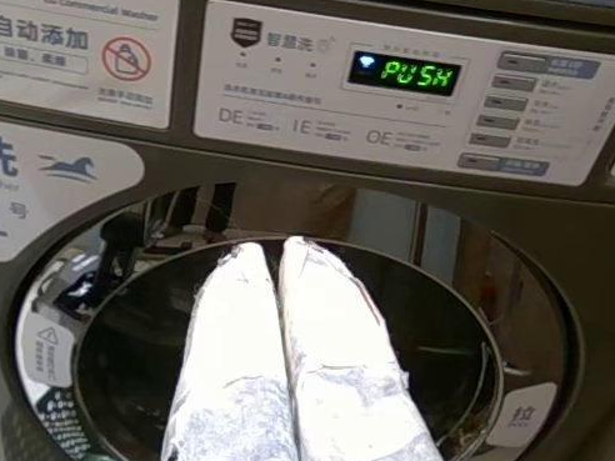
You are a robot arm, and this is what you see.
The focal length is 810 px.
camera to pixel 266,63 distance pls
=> It's 54.0 centimeters away.
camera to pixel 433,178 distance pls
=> It's 60.8 centimeters away.
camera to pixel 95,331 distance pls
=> It's 74.1 centimeters away.
